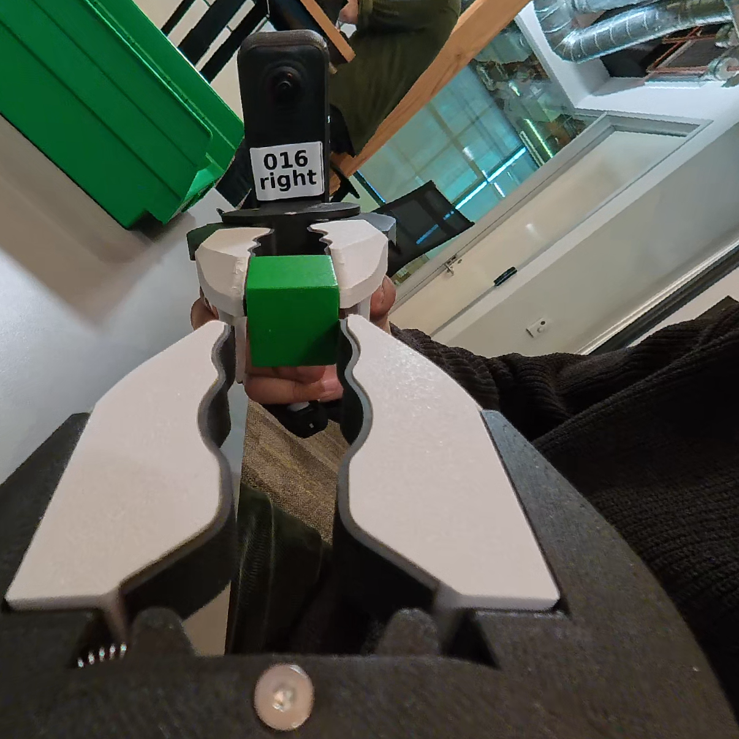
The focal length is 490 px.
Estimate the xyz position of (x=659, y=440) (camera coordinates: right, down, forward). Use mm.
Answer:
(169, 43, 334)

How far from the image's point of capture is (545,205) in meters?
3.910

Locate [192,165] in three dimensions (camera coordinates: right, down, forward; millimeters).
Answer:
(-131, -147, 336)

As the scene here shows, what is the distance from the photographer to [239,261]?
0.160m

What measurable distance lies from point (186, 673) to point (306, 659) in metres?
0.013

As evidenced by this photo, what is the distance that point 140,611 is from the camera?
0.199 feet

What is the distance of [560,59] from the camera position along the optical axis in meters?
4.060

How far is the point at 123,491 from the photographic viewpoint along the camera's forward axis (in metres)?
0.072

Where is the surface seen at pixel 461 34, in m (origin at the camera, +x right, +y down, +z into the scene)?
(0.422, -1.701, 2.576)

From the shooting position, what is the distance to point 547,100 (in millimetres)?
4934

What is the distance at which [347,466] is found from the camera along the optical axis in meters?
0.082

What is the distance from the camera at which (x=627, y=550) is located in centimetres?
7.5

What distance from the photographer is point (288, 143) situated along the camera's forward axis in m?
0.256
